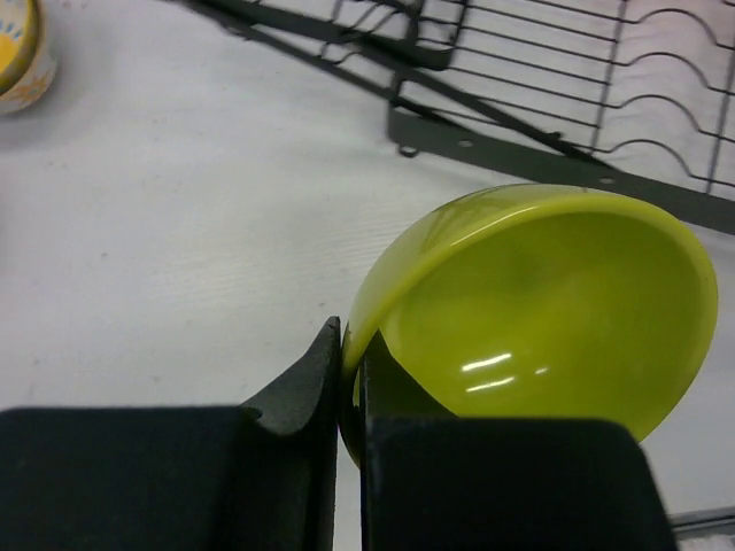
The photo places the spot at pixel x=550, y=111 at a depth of 0.359 m.
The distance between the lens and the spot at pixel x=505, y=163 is 0.303 m.
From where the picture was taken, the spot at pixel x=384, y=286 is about 0.108 m away.
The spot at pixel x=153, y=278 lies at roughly 0.340 m from the camera.
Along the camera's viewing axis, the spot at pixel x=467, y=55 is 0.362 m out.
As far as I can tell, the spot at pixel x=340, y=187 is 0.350 m from the camera.
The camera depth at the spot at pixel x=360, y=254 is 0.345 m.
